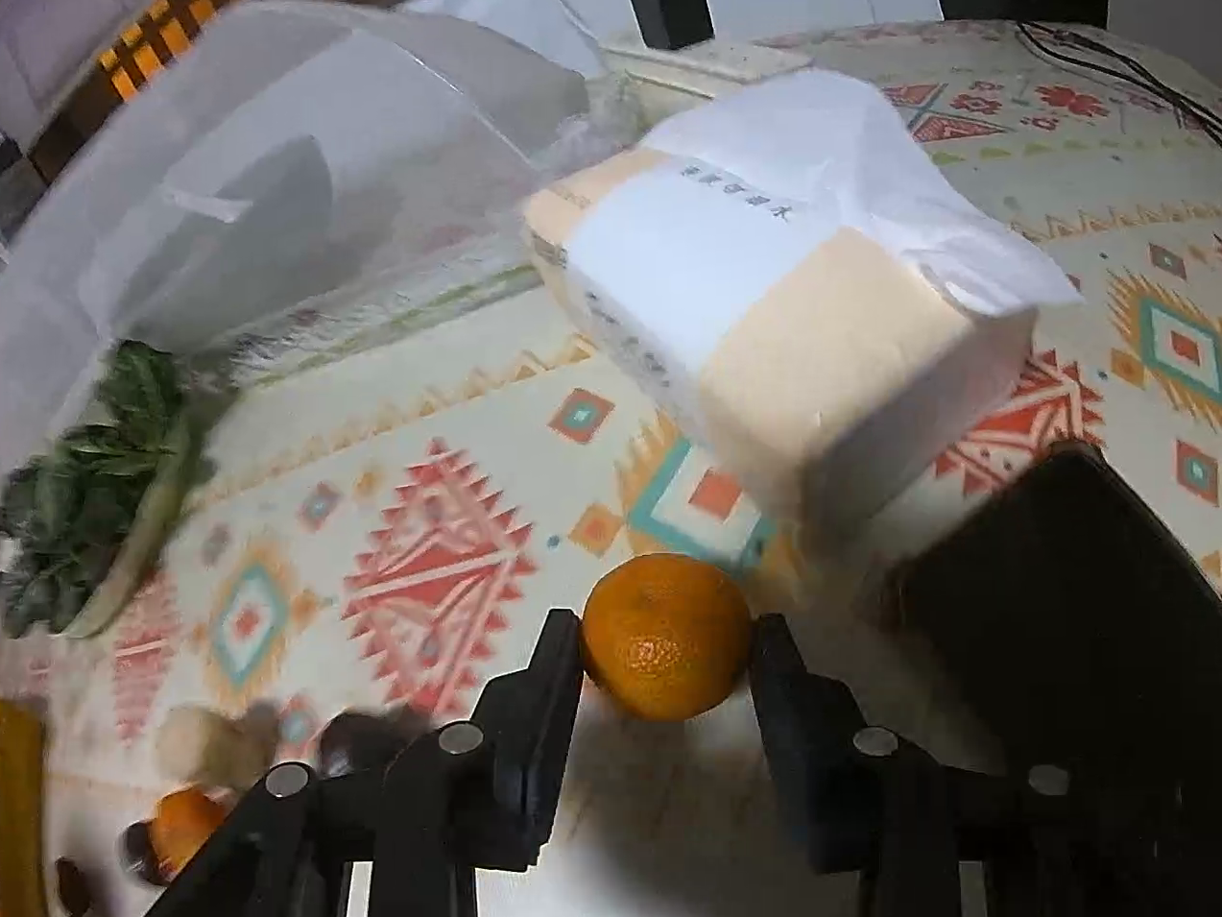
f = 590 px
Input: A person stands in front of the camera, facing it. Which of their hands, left or right, is farther from the soft tissue pack at 795,293?
Output: right
Input: Turning the image 90 degrees counterclockwise, in which half would the soft tissue pack at 795,293 land, top or bottom?
Output: top
